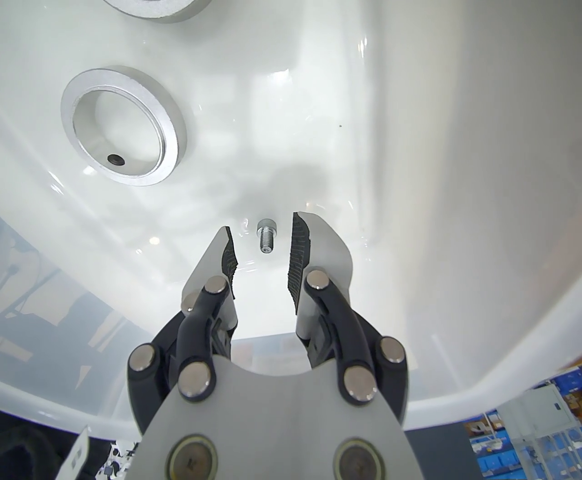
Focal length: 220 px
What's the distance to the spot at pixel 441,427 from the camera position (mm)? The distance between the lens and the spot at pixel 441,427 is 649 mm.
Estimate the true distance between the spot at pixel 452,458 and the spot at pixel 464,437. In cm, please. The vector from the spot at pixel 452,458 to the spot at pixel 464,437 has a length of 7.7 cm.
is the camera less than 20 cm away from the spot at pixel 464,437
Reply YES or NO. NO
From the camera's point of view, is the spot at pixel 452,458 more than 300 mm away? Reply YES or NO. YES
